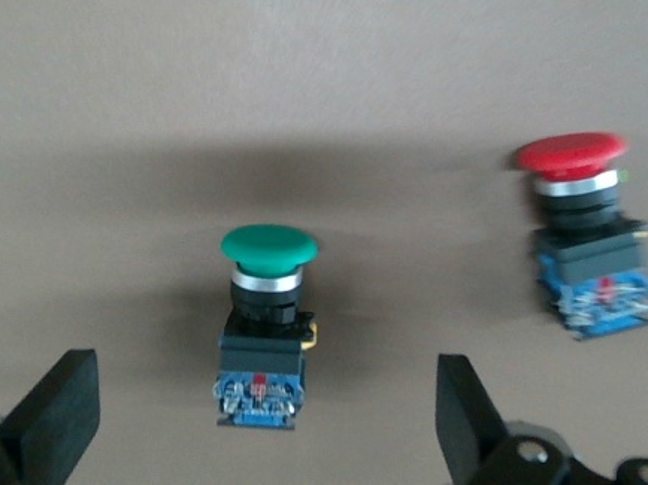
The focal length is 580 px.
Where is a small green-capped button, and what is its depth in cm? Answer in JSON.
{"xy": [266, 249], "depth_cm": 23.1}
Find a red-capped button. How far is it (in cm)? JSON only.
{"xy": [568, 157], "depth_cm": 22.5}
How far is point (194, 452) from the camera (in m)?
0.265
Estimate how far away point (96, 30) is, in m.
0.243
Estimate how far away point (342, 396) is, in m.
0.261
